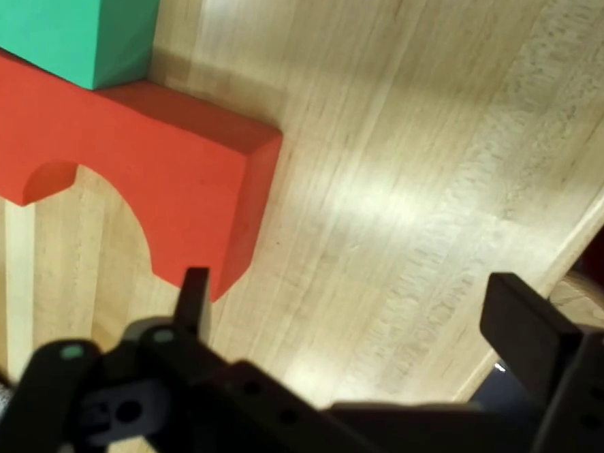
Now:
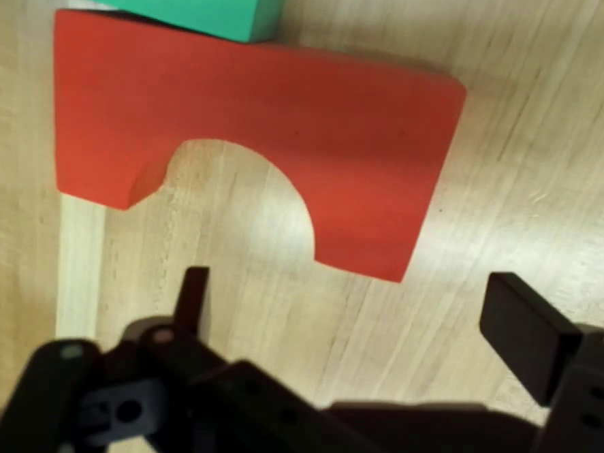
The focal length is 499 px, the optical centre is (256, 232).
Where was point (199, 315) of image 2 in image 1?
on the gripper
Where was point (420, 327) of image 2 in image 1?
[268, 339]
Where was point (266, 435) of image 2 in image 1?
on the gripper
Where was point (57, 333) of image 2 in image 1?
[7, 292]
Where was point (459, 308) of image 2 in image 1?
[296, 328]
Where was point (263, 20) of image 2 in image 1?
[111, 70]
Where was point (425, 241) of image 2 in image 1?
[267, 267]
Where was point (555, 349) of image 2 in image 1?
on the gripper
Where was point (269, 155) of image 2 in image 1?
[113, 182]
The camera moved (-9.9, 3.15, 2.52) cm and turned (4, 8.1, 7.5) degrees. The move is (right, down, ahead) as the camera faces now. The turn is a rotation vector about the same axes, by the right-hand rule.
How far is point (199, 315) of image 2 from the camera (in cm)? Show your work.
In image 1: it moves with the camera, so can't triangulate
Depth ~ 12.5 cm
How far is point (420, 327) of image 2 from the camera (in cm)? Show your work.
In image 1: (268, 339)
Lens distortion: small
Corrected for the turn = (268, 339) rotated by (-4, -8.1, -7.5) degrees = (214, 379)
Disparity in x = 214 - 420 = -206 px
Pixels from centre = 214 - 256 = -42 px
Depth = (focal length * move right - pixels from centre * move ahead) / disparity = (499 * (-9.9) - (-42) * 2.52) / (-206) = (-4940.1 - (-105.84)) / (-206) = -4834.26 / (-206) = 23.5 cm
